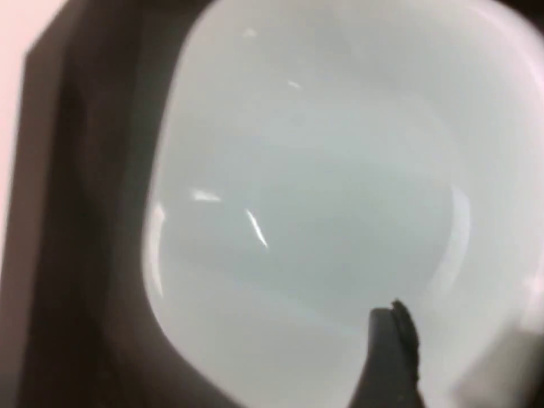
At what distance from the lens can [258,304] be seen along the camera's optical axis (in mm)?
187

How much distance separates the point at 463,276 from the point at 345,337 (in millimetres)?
46

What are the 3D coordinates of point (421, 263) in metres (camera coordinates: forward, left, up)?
(0.159, -0.047, -0.019)

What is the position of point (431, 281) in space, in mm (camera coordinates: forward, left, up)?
(157, -50, -24)

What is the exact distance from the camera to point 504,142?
144mm

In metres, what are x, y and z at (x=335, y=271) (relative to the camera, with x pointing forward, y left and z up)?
(0.175, -0.022, -0.023)

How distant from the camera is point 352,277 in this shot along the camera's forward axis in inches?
6.76

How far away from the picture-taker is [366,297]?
0.555ft

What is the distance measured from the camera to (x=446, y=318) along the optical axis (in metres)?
0.153

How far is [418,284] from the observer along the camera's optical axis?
0.525 feet

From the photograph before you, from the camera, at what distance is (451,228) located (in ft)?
0.503

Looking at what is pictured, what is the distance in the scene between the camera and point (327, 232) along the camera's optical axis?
17.5 cm

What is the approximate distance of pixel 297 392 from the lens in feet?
0.577
